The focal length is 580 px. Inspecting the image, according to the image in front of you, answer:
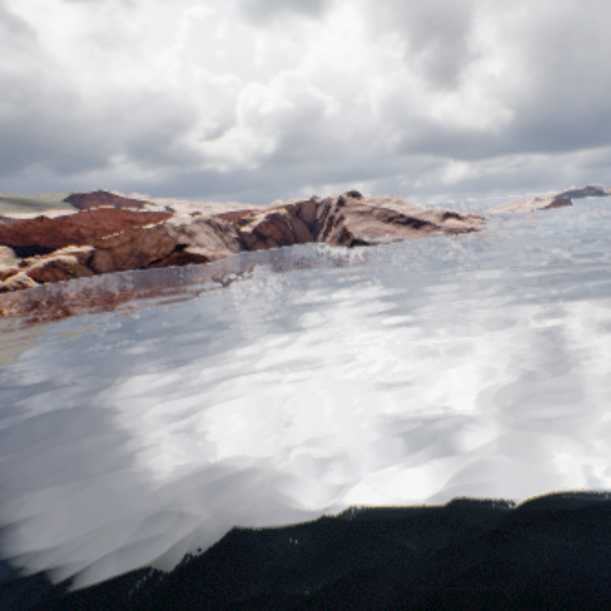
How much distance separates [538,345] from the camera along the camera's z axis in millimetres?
29896

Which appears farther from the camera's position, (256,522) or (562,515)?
(256,522)

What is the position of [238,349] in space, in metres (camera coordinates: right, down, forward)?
(-4.11, 2.88, 38.55)

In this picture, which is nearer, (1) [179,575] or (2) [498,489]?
(1) [179,575]

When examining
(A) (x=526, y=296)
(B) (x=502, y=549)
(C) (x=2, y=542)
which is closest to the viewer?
(B) (x=502, y=549)

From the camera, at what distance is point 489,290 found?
1887 inches

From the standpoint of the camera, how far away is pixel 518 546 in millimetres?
13305

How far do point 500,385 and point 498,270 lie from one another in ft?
119

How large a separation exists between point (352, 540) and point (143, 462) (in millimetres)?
10281

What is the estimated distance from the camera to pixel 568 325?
3320 centimetres

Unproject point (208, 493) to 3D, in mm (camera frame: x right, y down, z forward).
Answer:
(-2964, 5977, 18910)

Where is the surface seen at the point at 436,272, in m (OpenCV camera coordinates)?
(14.51, -3.58, 62.86)

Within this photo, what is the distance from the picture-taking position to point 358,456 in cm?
1972

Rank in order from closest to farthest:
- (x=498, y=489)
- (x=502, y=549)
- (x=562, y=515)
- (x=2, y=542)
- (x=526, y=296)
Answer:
(x=502, y=549), (x=562, y=515), (x=498, y=489), (x=2, y=542), (x=526, y=296)

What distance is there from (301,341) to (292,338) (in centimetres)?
146

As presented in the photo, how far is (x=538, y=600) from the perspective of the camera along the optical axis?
1136cm

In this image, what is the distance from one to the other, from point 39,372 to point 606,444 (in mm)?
33742

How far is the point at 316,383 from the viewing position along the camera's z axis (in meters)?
28.8

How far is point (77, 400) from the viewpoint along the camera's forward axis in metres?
31.9

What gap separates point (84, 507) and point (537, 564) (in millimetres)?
13988

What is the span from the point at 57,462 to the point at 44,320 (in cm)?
4188

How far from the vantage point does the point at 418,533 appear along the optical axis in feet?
48.0
